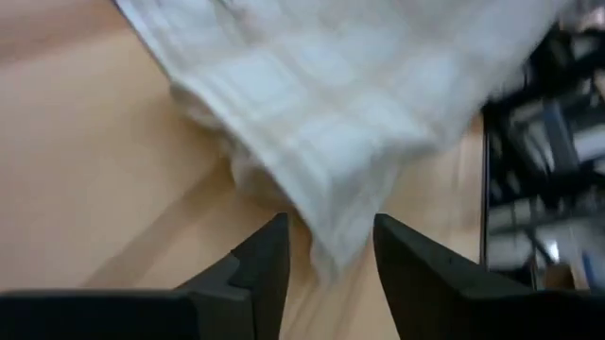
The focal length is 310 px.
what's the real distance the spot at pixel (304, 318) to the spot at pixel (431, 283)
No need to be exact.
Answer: around 129 millimetres
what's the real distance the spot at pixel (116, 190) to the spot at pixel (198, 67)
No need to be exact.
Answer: around 97 millimetres
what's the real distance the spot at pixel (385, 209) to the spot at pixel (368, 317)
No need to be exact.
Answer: around 95 millimetres
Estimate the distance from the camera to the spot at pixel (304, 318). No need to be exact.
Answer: around 177 millimetres
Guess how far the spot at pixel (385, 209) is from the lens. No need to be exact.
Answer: around 271 millimetres
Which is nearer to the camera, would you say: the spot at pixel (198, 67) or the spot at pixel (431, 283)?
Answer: the spot at pixel (431, 283)
